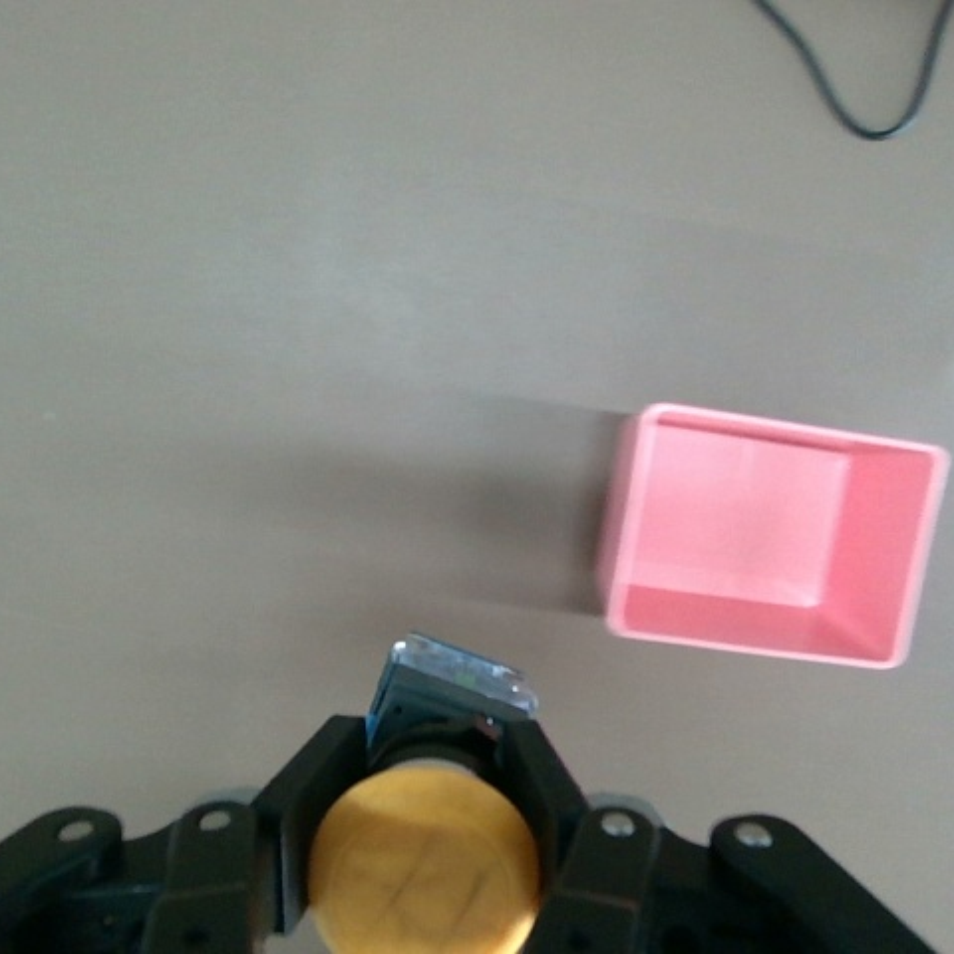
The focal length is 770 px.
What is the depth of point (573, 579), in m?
0.423
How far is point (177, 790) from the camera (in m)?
0.424
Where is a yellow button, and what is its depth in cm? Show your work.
Position in the image: (426, 859)
Edges: (311, 859), (537, 859)
Apparent span = 537 - 311 = 226 px
Actual span: about 3.7 cm
Distance = focal length * actual span / apparent span = 770 * 3.7 / 226 = 12.6 cm
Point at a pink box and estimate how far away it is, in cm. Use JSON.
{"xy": [770, 537], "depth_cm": 42.4}
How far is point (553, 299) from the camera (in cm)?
40.2
